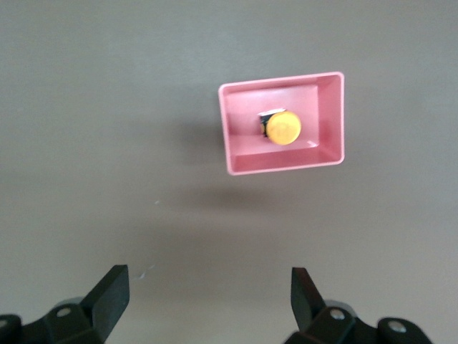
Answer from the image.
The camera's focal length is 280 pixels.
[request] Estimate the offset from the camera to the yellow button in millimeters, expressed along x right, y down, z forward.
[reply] [60, -55, 316]
